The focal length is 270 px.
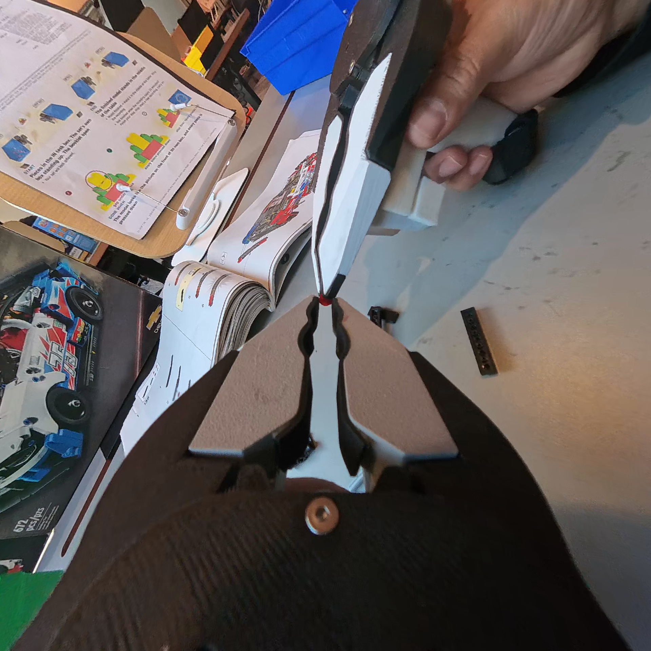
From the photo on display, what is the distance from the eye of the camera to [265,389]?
0.08 m

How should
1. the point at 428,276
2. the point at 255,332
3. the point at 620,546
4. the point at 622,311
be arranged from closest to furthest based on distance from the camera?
the point at 620,546 → the point at 622,311 → the point at 428,276 → the point at 255,332

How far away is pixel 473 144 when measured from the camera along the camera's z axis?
151 mm

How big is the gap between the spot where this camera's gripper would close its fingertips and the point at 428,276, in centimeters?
8.7

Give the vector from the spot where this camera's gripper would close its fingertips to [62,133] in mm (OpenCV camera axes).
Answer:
(-361, -249, 223)

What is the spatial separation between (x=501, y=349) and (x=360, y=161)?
0.12m

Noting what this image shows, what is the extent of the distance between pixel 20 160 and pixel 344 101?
1.513ft

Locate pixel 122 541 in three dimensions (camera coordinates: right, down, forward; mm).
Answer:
(-37, 39, 50)

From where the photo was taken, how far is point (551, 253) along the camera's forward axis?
0.15 meters

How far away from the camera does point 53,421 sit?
0.39m

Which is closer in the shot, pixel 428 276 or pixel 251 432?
pixel 251 432

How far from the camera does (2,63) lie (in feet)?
1.25

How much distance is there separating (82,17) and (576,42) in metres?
0.67

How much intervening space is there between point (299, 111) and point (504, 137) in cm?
46.6

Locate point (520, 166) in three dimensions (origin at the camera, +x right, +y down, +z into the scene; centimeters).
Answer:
(12.3, -10.0, 17.2)

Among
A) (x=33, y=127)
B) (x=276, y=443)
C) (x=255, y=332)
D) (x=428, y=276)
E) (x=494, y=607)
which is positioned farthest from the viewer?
(x=33, y=127)

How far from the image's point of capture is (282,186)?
399 millimetres

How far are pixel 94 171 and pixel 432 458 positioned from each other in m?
0.53

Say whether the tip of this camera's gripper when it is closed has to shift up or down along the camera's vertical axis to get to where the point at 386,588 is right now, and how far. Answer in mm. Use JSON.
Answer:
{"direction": "down", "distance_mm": 55}

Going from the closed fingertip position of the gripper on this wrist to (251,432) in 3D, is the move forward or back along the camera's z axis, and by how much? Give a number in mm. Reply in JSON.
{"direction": "back", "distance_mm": 84}

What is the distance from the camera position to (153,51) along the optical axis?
0.45 meters

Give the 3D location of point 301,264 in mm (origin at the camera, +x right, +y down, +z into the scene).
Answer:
(-26, -66, 296)

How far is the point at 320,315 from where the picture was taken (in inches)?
9.64

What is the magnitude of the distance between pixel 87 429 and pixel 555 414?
56.4cm

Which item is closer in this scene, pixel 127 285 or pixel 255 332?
pixel 255 332

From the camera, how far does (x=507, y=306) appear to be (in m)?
0.15

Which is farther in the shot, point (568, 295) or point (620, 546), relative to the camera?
point (568, 295)
